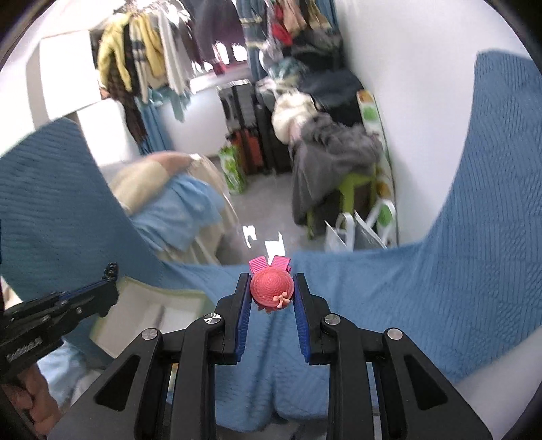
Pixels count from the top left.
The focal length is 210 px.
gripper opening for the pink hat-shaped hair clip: 24 mm.
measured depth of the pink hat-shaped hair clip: 109 mm.
